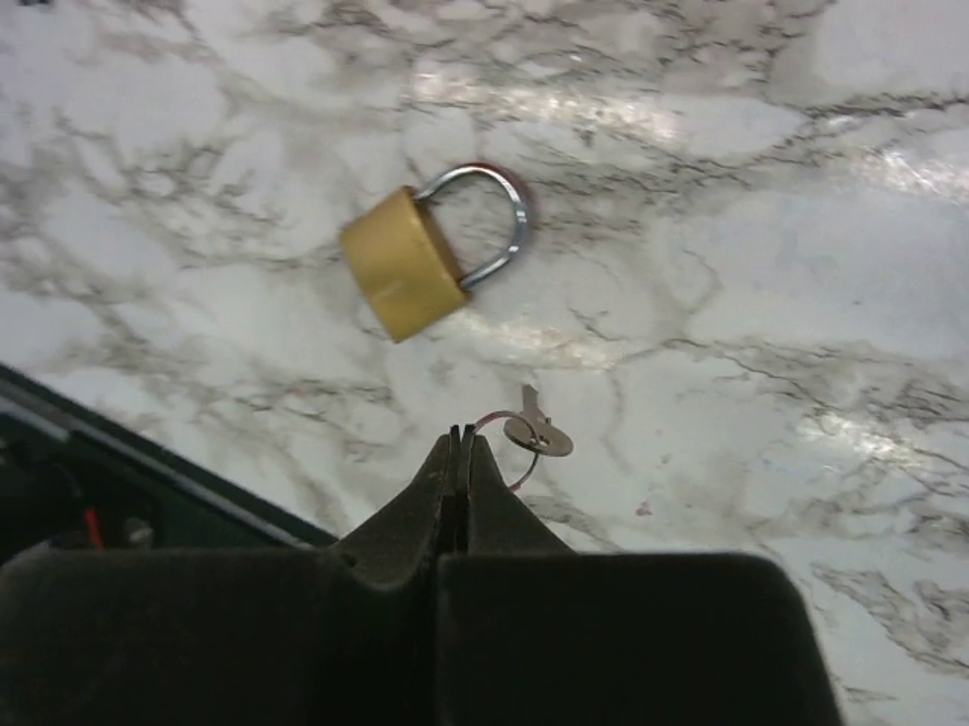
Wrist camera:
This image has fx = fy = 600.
If the box drawn around the brass padlock is expanded until it covers the key located at column 553, row 442 too, which vertical edge of the box stays where it was, the left or right one?
Answer: left
If I drag the key located at column 553, row 442 straight away from the brass padlock, which way does it move in the image, left or right?
Answer: right
